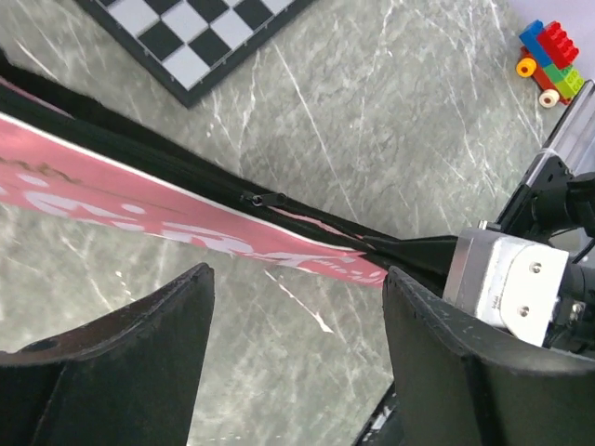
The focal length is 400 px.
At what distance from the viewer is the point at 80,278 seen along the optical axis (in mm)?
391

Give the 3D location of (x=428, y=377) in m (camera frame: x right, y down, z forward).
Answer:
(0.030, 0.035, 0.089)

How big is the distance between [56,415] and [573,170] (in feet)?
2.530

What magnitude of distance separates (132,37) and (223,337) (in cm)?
32.3

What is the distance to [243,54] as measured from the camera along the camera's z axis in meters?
0.453

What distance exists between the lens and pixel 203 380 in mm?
415

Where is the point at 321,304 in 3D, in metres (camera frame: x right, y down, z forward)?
(0.028, 0.095, 0.469)

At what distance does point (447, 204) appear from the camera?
549 mm

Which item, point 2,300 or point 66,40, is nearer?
point 2,300

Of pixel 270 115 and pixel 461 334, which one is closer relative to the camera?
pixel 461 334

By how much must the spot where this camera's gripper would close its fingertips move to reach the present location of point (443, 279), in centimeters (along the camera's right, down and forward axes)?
(9.6, 1.9, 11.2)

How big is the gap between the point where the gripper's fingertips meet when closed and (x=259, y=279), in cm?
30.5

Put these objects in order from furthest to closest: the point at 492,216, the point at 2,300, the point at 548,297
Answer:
1. the point at 492,216
2. the point at 2,300
3. the point at 548,297

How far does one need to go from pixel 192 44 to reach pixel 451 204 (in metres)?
0.385

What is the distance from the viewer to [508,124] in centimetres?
60.8

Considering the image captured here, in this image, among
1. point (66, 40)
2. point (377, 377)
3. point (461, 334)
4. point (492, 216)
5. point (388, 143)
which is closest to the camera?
point (461, 334)

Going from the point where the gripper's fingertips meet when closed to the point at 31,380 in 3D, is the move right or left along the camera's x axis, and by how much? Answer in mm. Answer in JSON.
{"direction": "left", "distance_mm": 36}

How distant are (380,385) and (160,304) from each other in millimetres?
440

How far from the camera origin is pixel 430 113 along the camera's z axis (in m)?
0.559

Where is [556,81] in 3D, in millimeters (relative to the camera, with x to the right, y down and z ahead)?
(405, -222, 605)

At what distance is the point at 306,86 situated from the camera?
498 mm

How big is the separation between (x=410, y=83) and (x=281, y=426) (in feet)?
1.534

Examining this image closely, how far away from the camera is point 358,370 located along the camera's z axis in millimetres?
474

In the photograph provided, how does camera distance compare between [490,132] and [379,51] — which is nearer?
[379,51]

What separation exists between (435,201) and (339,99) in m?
0.188

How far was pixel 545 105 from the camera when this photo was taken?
0.633 metres

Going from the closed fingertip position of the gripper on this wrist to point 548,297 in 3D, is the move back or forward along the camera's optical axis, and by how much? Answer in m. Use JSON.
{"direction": "forward", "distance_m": 0.023}
